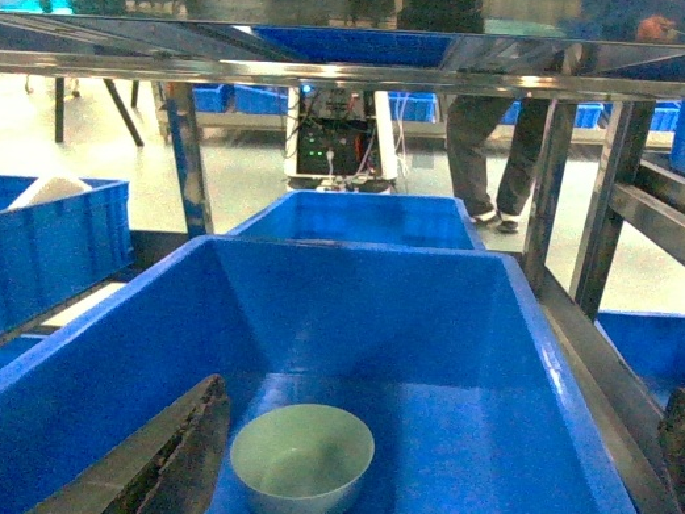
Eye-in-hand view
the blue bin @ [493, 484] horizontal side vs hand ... right
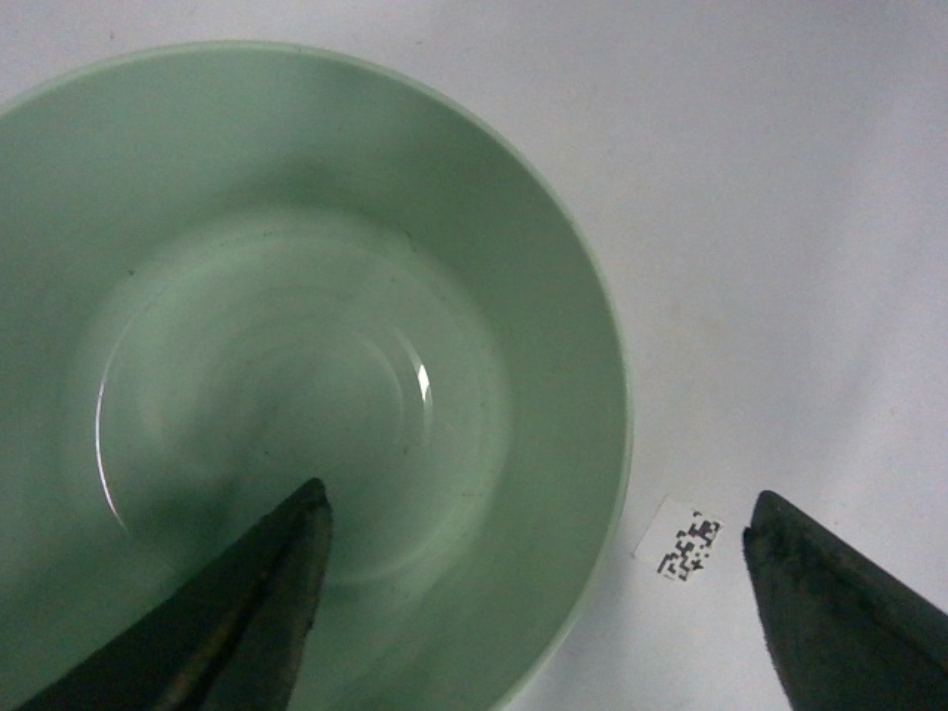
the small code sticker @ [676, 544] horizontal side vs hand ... right
